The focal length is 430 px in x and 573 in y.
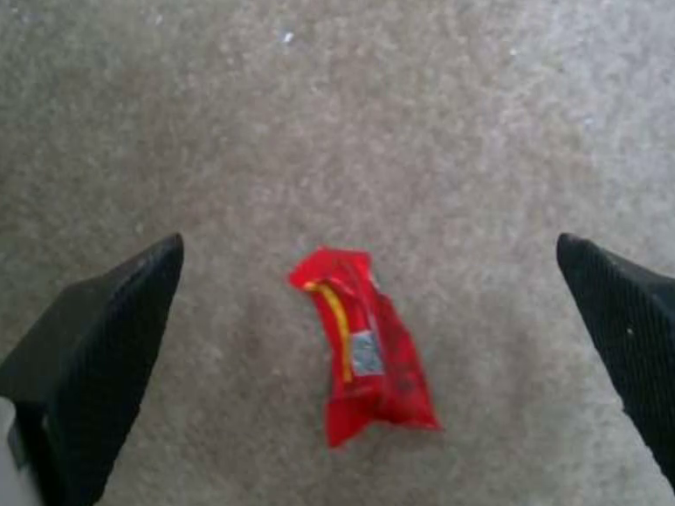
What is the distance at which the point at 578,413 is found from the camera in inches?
8.15

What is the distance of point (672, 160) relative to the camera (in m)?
0.245

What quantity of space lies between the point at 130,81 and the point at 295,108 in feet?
0.233

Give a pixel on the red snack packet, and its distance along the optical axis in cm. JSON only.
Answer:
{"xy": [367, 347], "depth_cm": 16.2}

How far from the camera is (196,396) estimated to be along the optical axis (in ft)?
0.553

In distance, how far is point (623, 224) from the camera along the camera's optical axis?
0.756 ft

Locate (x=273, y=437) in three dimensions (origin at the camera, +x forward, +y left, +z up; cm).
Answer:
(17.3, 2.6, -5.6)

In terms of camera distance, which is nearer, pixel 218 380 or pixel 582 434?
pixel 218 380

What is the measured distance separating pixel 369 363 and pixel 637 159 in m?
0.188

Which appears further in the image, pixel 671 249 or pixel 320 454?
pixel 671 249

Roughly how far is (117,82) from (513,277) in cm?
19.4

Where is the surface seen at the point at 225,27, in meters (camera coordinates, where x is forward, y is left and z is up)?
(0.190, 0.051, 0.077)

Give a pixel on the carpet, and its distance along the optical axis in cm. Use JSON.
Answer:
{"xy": [402, 94], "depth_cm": 20.9}

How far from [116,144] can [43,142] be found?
1.08 inches

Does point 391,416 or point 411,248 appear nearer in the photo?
point 391,416

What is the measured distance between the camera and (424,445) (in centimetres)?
18.7

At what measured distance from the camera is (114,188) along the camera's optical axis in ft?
0.566

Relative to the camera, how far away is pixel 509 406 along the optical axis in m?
0.199

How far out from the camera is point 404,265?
19.7cm
